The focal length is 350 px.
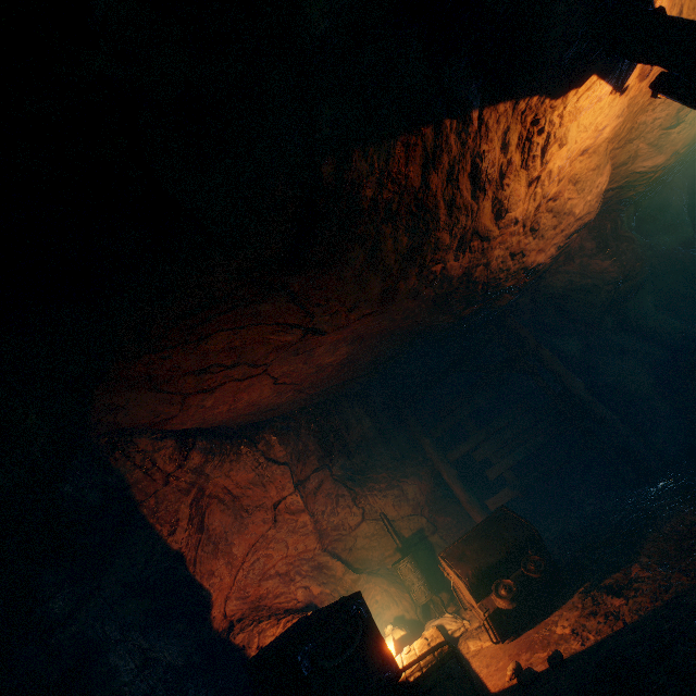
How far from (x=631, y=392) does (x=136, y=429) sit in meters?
9.93

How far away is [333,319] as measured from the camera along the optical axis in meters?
4.48

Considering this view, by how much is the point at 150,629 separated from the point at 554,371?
29.6 feet

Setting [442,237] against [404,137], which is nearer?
[404,137]

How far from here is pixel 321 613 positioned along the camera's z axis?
440 cm

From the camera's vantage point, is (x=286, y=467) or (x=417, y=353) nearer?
(x=286, y=467)

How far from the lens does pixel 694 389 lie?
7113 mm

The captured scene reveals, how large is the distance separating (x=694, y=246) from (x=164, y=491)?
1416 centimetres

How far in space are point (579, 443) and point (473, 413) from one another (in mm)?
2973

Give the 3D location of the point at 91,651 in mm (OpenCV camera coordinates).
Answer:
(-3225, 3828, 4383)

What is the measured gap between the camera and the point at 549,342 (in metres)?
9.33

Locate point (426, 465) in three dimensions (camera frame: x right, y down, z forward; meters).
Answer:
(2.13, 3.19, 9.41)

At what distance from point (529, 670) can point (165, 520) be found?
5552mm

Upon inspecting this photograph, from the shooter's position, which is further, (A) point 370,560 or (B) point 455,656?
(A) point 370,560

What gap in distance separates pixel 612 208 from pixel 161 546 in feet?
37.8

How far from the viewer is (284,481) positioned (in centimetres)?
777

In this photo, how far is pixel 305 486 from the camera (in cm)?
863

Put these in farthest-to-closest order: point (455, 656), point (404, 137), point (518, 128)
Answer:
1. point (518, 128)
2. point (455, 656)
3. point (404, 137)

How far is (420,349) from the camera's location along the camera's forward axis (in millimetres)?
9406

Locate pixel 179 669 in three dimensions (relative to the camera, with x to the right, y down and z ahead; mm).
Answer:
(-2586, 4945, 5355)

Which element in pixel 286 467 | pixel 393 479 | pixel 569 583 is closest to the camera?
pixel 569 583

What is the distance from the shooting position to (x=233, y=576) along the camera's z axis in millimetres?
6945

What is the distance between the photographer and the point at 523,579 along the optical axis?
5.07 meters
